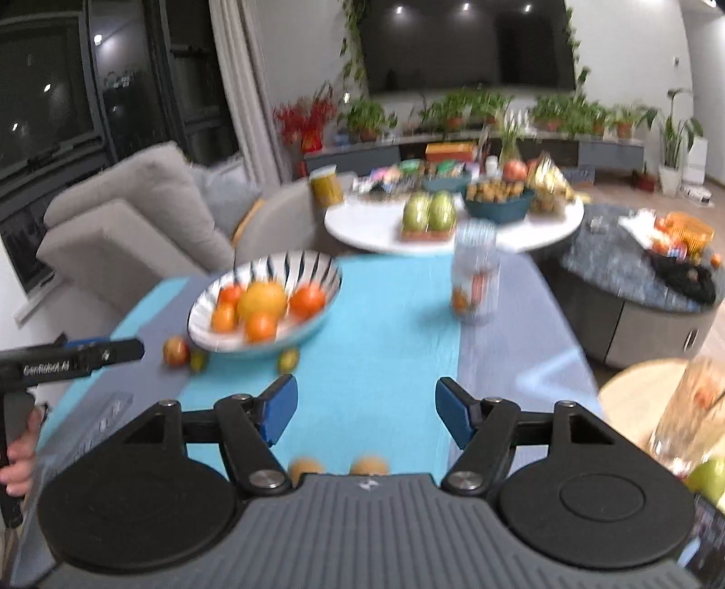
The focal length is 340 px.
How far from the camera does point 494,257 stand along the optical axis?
0.951ft

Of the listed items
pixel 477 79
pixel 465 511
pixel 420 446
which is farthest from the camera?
pixel 477 79

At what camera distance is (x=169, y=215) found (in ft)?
1.961

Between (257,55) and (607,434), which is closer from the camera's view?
(607,434)

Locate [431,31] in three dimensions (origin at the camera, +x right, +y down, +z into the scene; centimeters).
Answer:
(47.6, -196.4, 183.8)

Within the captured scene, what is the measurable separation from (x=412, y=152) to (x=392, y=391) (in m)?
2.324

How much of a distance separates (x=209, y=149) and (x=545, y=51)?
8.576 feet

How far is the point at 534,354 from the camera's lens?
0.886 ft

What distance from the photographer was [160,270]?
60.6 centimetres

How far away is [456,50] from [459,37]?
0.376 feet

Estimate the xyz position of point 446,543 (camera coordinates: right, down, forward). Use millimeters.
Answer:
(12, 36, 39)

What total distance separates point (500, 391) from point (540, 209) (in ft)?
2.282

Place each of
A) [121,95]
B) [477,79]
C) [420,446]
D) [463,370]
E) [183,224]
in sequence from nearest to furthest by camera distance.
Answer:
1. [420,446]
2. [463,370]
3. [183,224]
4. [121,95]
5. [477,79]

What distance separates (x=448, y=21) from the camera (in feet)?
5.806

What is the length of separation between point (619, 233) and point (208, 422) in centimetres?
113.6

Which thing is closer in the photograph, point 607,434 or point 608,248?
point 607,434

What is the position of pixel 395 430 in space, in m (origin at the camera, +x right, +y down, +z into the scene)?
(0.022, 0.095, 0.235)

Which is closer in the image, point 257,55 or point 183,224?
point 183,224

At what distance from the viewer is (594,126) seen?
1.899 metres

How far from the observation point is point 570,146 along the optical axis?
2.013 meters

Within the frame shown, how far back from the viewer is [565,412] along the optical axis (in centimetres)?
7.8

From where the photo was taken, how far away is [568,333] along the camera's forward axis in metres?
0.280

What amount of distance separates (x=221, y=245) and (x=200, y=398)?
548mm
